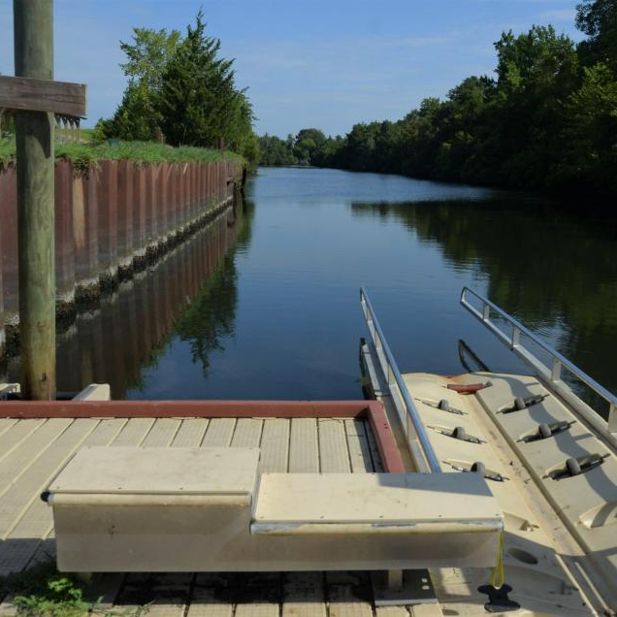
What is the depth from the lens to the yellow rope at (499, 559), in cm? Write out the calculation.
Edges: (499, 532), (499, 589)
True size across the line of sight ≈ 26.3 cm
Apparent size = 589 − 532 = 57 px
Focal length ≈ 880 px
Depth = focal length × true size / apparent size = 880 × 26.3 / 57 = 406.0 cm
